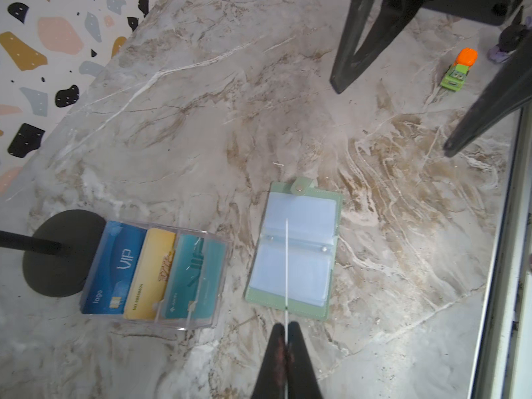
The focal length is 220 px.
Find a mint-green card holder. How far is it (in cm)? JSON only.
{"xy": [310, 206], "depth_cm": 31.2}
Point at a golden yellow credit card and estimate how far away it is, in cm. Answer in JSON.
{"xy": [150, 275], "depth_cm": 25.3}
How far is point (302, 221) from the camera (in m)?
0.305
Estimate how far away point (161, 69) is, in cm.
41.8
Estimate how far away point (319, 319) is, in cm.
27.1
